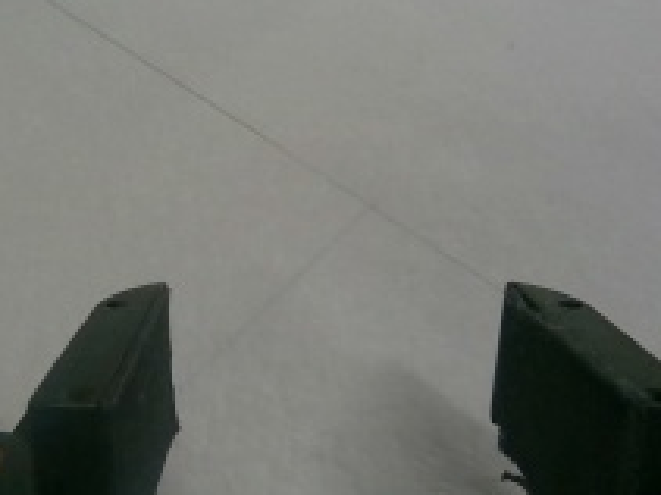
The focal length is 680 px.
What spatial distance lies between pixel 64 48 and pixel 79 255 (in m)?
0.081

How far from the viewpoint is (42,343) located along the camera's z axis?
15.2 cm

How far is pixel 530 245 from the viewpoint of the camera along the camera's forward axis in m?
0.151

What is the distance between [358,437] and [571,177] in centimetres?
7.7

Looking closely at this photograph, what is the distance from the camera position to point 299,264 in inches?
6.12

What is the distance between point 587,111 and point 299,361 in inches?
3.61

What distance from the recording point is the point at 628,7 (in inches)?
7.35

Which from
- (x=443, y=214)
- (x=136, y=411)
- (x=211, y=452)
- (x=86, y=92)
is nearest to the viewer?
(x=136, y=411)

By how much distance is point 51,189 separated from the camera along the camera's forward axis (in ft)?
0.586

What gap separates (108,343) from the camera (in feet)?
0.256

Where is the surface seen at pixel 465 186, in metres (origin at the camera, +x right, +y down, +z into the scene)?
(0.031, -0.014, 0.162)

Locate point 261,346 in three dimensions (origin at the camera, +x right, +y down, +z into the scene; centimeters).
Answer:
(-1.5, 2.1, 14.5)

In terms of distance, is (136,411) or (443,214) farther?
(443,214)

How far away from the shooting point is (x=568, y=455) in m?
0.085

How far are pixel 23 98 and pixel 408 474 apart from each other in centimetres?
15.6

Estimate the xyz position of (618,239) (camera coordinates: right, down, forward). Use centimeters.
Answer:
(6.0, -0.1, 14.9)

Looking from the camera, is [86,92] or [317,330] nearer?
[317,330]

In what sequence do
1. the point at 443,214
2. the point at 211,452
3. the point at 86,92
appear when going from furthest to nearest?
the point at 86,92
the point at 443,214
the point at 211,452

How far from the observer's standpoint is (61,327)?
154mm

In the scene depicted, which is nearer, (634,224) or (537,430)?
(537,430)

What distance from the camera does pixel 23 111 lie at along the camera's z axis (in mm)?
197

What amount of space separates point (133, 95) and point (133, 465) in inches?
5.62

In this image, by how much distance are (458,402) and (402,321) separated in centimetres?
2.1
